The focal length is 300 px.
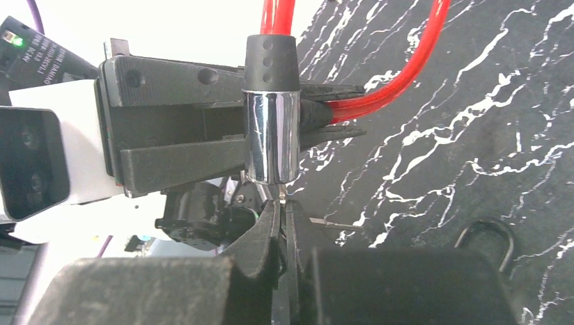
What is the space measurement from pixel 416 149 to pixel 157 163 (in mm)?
260

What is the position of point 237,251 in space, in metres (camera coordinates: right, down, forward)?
(-0.014, 0.026, 0.087)

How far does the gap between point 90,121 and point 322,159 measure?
31.1 cm

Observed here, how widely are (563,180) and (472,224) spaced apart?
0.07m

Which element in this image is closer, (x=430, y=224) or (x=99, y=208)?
(x=430, y=224)

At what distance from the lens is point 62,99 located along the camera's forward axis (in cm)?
13.9

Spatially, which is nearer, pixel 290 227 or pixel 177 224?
pixel 290 227

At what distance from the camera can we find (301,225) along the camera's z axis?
0.11 meters

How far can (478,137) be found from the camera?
0.27 metres

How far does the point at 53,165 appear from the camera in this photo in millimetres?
132

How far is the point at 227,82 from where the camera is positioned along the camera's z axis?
15.1 cm

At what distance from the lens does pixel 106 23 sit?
523 mm

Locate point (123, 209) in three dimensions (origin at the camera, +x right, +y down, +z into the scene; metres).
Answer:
(-0.209, 0.061, 0.385)

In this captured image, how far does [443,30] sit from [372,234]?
237 millimetres

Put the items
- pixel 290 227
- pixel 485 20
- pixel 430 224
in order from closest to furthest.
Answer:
pixel 290 227 → pixel 430 224 → pixel 485 20

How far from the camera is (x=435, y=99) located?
1.030 feet

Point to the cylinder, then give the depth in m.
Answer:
(272, 135), 0.124 m

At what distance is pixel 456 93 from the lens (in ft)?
0.98
